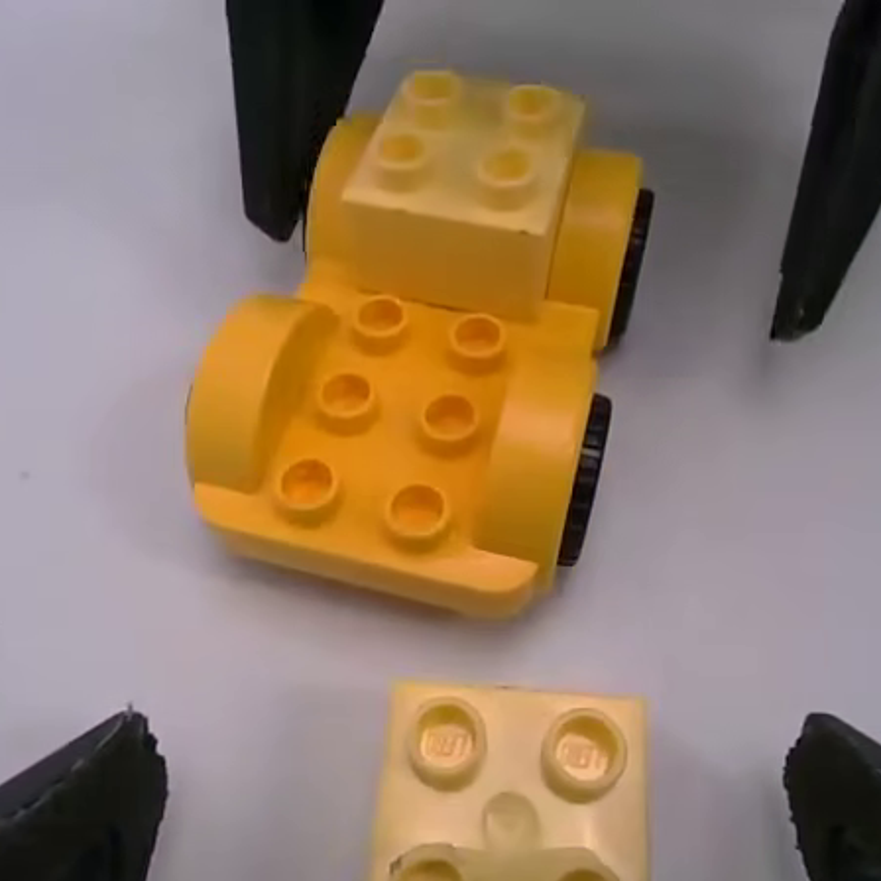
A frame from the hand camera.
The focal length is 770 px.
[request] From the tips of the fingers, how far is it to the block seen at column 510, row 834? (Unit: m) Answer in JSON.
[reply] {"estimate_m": 0.012}
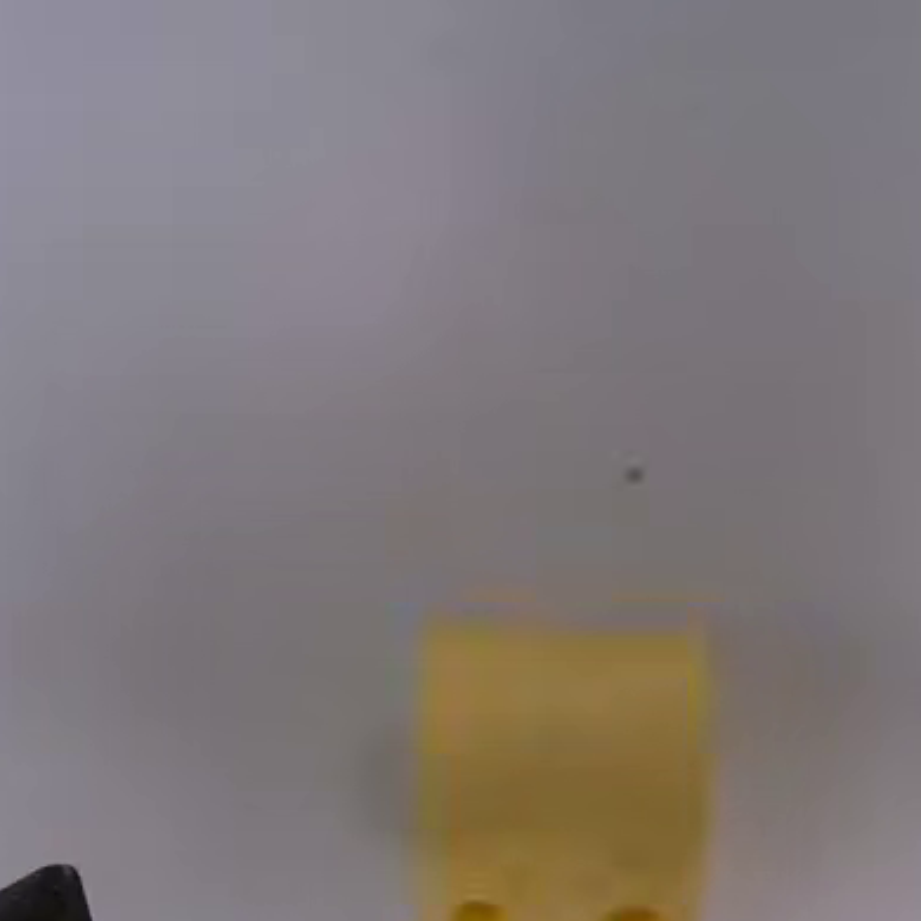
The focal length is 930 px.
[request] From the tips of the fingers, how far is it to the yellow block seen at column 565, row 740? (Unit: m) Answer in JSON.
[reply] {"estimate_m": 0.018}
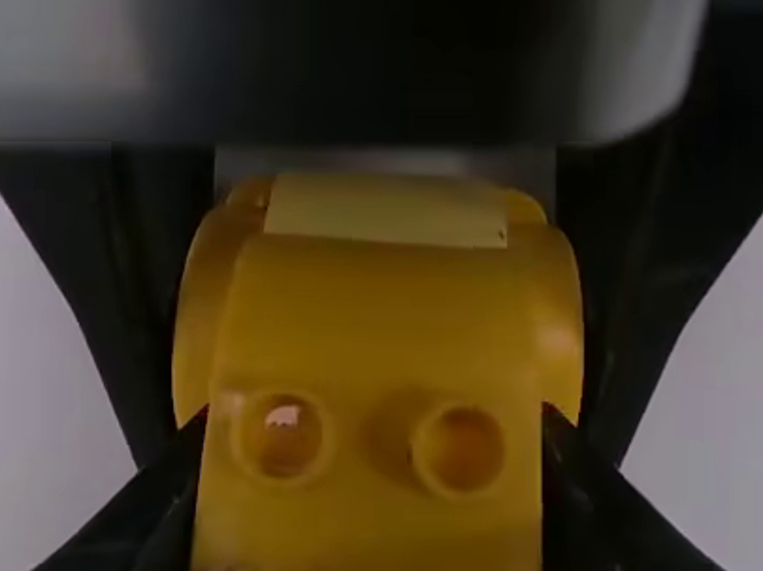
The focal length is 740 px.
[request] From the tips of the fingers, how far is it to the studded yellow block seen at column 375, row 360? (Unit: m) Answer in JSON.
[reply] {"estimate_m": 0.026}
